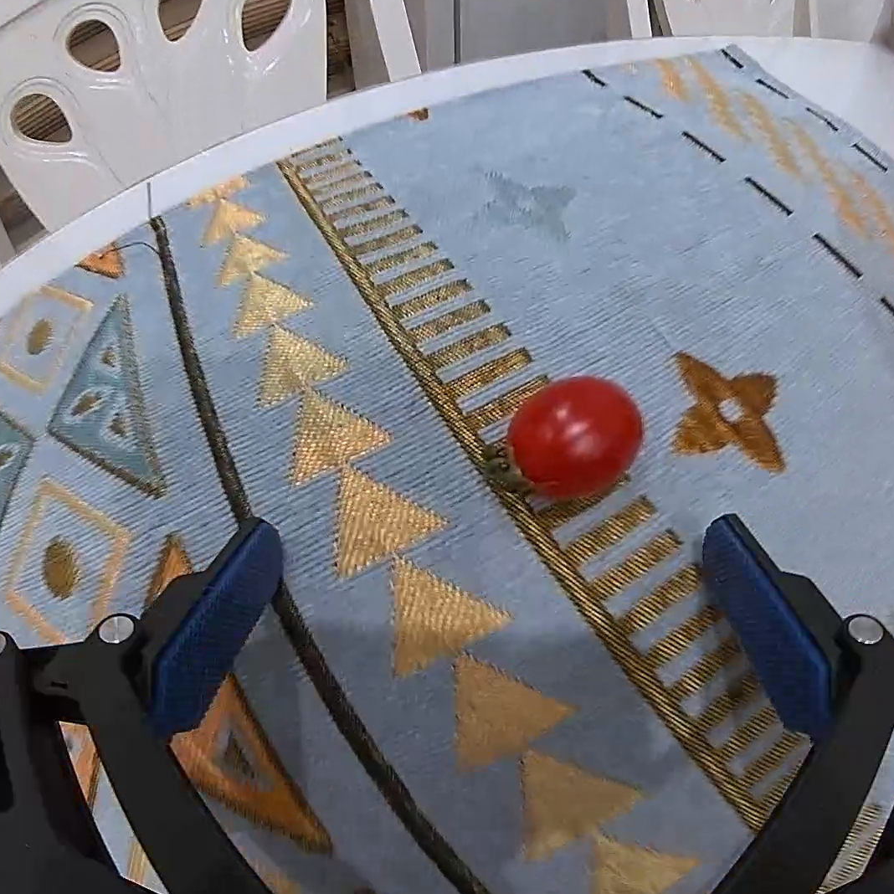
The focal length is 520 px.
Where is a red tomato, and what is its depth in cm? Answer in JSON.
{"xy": [573, 435], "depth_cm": 10.8}
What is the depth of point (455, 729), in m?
0.09
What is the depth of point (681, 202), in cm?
18.7
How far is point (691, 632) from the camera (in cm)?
10.4
